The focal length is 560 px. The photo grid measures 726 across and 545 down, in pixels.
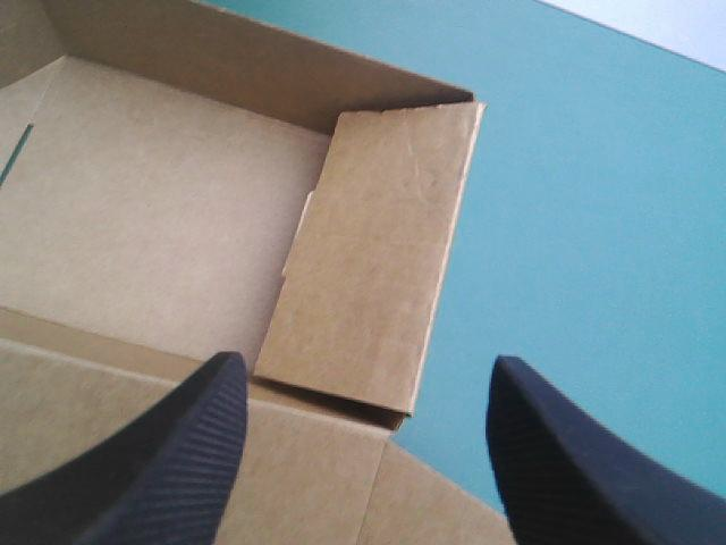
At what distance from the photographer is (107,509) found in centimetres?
6.4

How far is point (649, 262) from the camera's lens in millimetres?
442

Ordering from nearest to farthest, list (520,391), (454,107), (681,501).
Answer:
(681,501) < (520,391) < (454,107)

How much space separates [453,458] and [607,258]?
19.5cm

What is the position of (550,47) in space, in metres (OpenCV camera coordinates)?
(0.161, -0.169, 0.480)

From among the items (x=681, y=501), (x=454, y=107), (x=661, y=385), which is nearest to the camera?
(x=681, y=501)

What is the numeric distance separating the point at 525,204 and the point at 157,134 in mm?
277

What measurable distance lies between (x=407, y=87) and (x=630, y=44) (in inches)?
10.82

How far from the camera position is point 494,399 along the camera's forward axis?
11.7 cm

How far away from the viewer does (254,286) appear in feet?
1.222

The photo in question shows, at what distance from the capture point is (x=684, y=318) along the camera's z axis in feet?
1.424

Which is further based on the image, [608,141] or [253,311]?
[608,141]

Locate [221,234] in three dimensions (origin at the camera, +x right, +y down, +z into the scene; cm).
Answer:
(-9.4, -0.8, 37.8)

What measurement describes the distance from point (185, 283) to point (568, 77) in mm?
351

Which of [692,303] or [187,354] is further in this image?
[692,303]

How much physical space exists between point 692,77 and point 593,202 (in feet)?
0.542

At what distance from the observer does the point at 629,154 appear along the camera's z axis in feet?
1.528

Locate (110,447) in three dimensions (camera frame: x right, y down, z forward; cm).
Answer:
(-3.6, 2.9, 8.1)

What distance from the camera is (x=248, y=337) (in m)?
0.362

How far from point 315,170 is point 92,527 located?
13.95 inches

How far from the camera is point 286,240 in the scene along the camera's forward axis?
0.387 metres

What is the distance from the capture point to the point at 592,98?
0.475 metres

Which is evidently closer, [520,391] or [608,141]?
[520,391]
